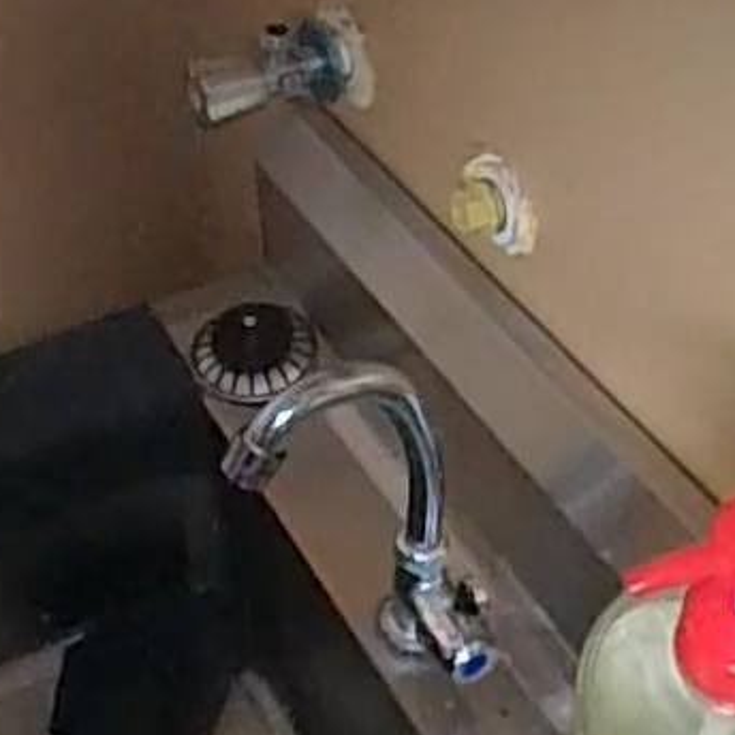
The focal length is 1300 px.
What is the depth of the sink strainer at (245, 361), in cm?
76.9
